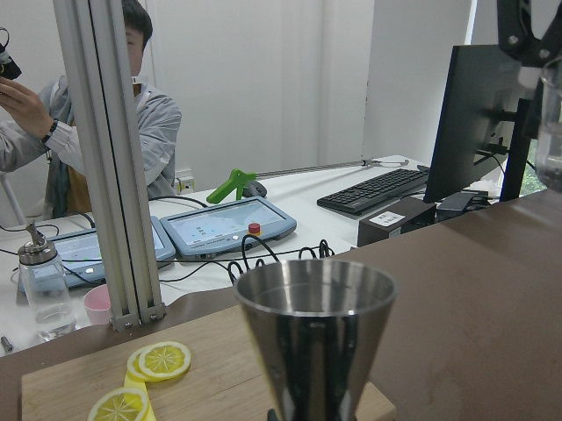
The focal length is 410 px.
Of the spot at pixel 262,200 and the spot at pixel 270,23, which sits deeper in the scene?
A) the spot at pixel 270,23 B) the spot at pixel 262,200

A

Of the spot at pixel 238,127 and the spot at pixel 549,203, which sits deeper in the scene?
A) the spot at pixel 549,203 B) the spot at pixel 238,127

B

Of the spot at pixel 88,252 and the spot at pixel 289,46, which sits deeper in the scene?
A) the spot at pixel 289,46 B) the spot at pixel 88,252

A

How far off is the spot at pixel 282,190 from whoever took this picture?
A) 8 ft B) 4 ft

B

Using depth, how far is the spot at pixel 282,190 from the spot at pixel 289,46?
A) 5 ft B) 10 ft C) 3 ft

A

